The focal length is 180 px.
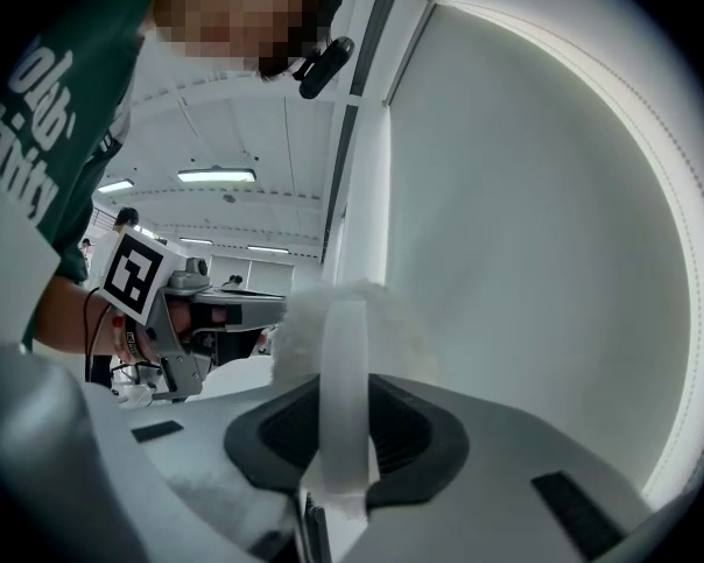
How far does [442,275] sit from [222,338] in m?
0.409

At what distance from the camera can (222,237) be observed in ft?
12.837

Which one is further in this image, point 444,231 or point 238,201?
point 238,201

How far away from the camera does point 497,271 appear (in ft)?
0.740

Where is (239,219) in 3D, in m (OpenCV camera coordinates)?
(-2.529, -1.394, 3.443)

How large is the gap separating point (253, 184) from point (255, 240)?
6.785 ft

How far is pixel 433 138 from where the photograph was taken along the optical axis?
16.73 inches

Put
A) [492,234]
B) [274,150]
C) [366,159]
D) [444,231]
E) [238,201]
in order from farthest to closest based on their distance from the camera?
1. [238,201]
2. [274,150]
3. [366,159]
4. [444,231]
5. [492,234]

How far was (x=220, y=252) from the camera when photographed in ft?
15.951

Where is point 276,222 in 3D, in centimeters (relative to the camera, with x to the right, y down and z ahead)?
(-164.4, -130.3, 356.4)

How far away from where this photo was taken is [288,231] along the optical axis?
4.013 m

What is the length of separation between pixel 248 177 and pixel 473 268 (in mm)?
2443

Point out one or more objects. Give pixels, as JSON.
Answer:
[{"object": "flat white handle", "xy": [342, 392]}]

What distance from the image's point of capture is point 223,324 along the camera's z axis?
13.7 cm

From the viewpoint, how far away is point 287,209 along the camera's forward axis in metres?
3.047

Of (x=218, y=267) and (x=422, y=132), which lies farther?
(x=218, y=267)

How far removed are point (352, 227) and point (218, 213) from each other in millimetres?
3914

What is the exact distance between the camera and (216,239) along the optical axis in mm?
4194
